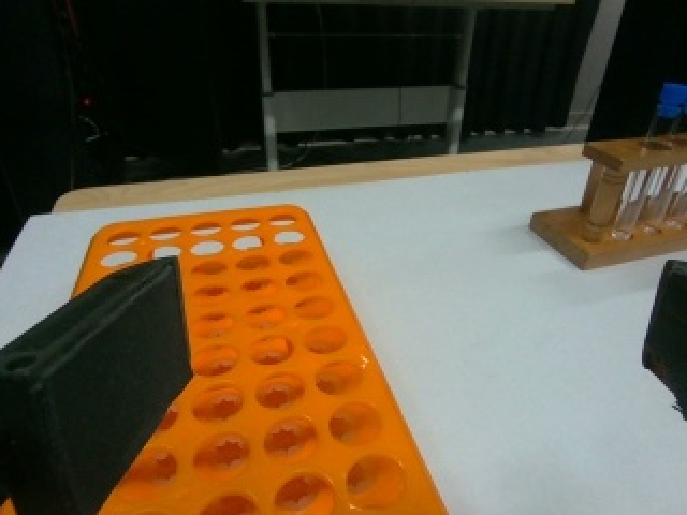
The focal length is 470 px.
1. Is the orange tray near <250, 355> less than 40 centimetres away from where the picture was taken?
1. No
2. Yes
2
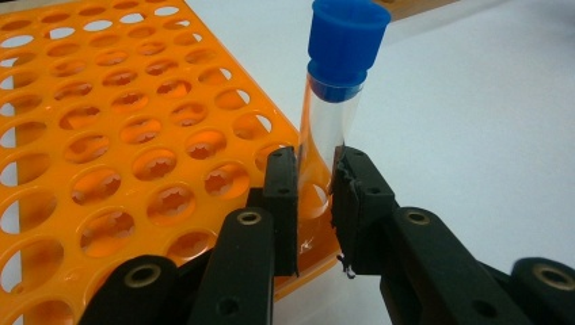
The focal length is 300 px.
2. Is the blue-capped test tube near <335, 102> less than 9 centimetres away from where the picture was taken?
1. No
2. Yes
2
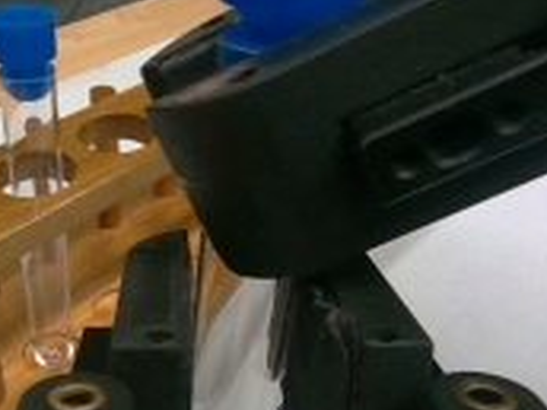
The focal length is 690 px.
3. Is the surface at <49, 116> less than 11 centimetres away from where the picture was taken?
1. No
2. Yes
1
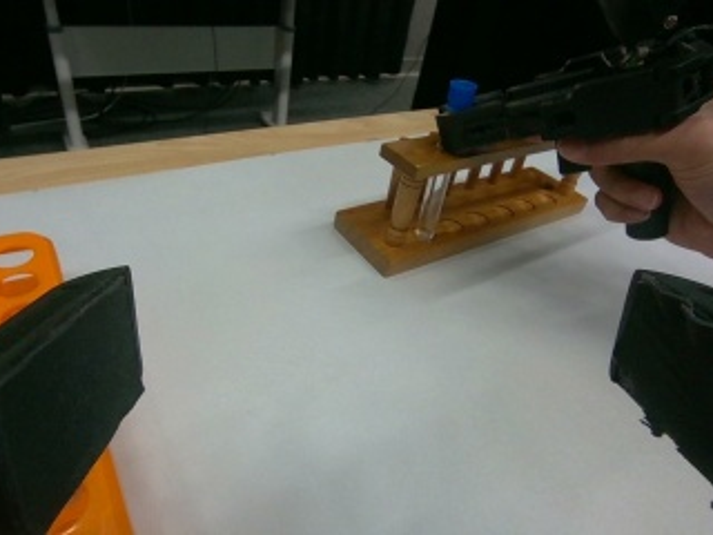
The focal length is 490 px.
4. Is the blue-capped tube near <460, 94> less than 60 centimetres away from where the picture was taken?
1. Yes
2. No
1
